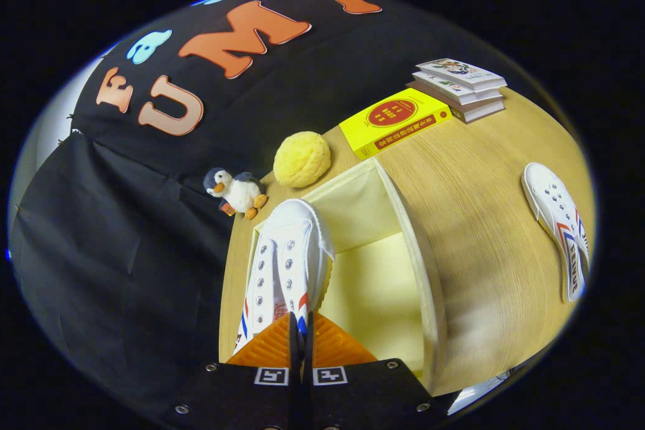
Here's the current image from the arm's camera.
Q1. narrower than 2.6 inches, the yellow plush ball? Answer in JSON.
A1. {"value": false}

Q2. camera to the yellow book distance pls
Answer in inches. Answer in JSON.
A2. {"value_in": 13.3}

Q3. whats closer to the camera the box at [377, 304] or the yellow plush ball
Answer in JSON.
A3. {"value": "box"}

